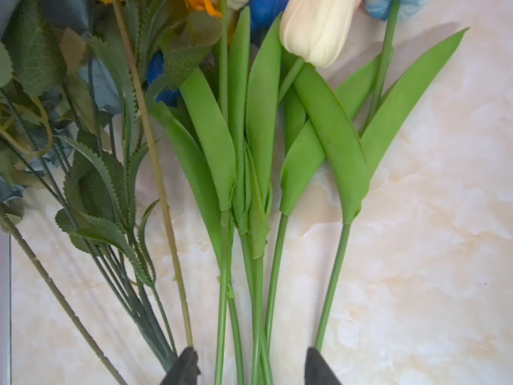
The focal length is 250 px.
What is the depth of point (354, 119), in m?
0.15
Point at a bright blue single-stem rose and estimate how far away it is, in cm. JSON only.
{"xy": [157, 59], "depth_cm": 12.6}
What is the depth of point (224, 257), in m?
0.15
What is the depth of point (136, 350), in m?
0.20
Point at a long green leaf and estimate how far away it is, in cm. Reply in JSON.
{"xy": [211, 128], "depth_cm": 13.6}
